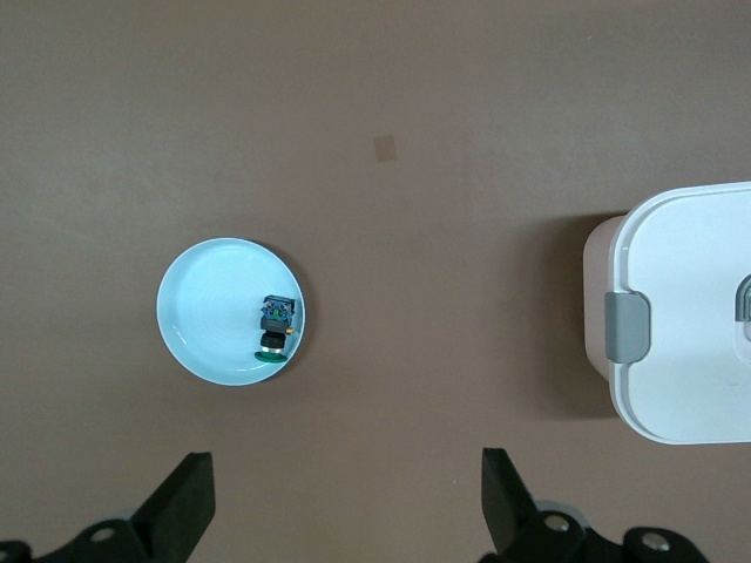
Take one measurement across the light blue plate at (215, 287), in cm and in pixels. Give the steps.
Actual size ~ 18.3 cm
Edge pixels: (231, 238), (231, 385)
Size in pixels = 385 - 238 = 147 px
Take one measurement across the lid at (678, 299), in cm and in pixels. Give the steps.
Actual size ~ 22.9 cm
Edge pixels: (678, 190), (678, 442)
Size in pixels = 442 - 190 = 252 px
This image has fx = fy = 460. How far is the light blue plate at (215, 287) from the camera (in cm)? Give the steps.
Distance from the camera = focal length * actual size / size in pixels = 460 * 18.3 / 147 = 57.3 cm
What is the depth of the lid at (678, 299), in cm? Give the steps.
Distance from the camera = focal length * actual size / size in pixels = 460 * 22.9 / 252 = 41.8 cm
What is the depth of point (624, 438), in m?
0.57
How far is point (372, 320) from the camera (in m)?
0.57
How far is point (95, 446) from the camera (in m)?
0.60
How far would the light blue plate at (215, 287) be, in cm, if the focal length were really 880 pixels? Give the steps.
Distance from the camera = focal length * actual size / size in pixels = 880 * 18.3 / 147 = 109.6 cm
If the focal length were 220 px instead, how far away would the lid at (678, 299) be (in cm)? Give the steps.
Distance from the camera = focal length * actual size / size in pixels = 220 * 22.9 / 252 = 20.0 cm
